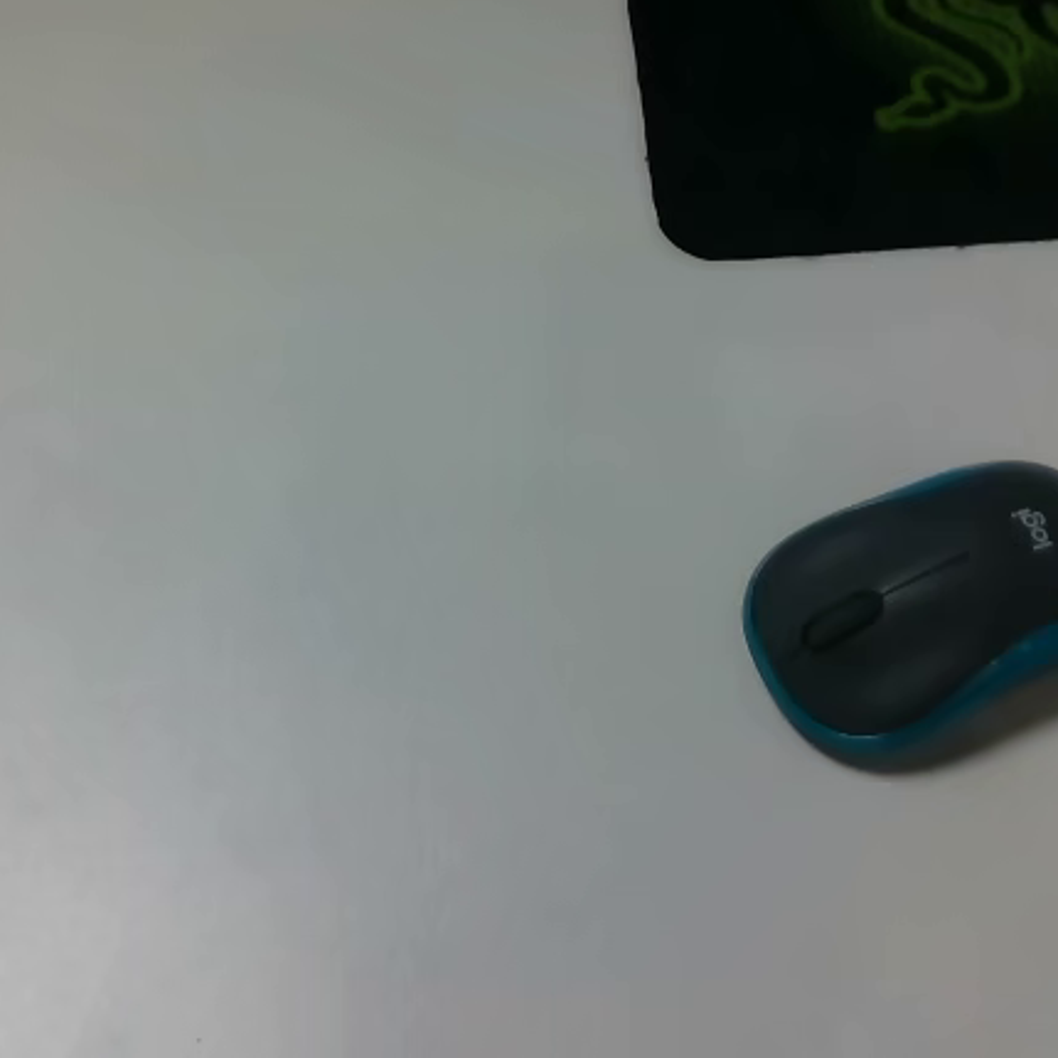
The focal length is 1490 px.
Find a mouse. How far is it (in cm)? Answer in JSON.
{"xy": [963, 584], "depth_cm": 34.7}
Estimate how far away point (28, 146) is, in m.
0.476
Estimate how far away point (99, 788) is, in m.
0.366
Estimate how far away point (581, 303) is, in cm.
43.8
